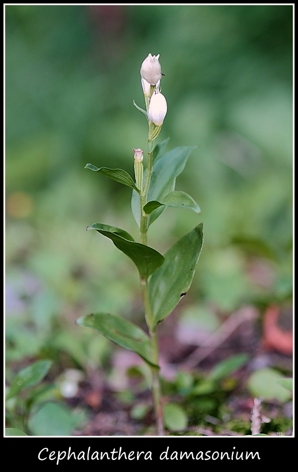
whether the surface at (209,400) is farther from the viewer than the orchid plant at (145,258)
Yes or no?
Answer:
yes
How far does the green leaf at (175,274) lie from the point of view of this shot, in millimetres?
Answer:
About 423 millimetres from the camera.
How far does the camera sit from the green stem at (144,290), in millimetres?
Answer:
421 millimetres or so.
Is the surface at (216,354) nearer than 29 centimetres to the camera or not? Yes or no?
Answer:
no
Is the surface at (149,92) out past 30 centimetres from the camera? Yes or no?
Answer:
yes
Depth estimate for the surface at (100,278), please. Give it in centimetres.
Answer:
About 63.0 centimetres.
